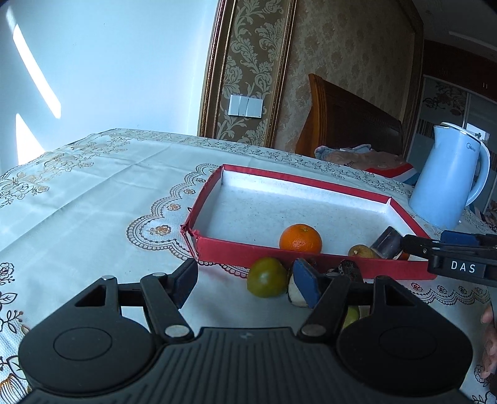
**Question:** The arm must reach the green fruit near x=268, y=277, starting from the blue kettle; which direction across the image is that, right or left?
**Answer:** left

**Question:** If the camera had to face away from the blue kettle, which way would it rotate, left or right?
**Answer:** left

**Question:** After mirroring the image left-to-right, which would appear higher, the blue kettle or the green fruit near x=268, y=277?
**Answer:** the blue kettle

**Question:** Which side should I shove the wooden headboard near x=340, y=119 from, right or left, so it slides out of the frame across the closer side edge?
**Answer:** left

**Question:** Going from the top of the image toward the bottom, which do you get to later: the blue kettle or the green fruit near x=268, y=277?
**Answer:** the green fruit

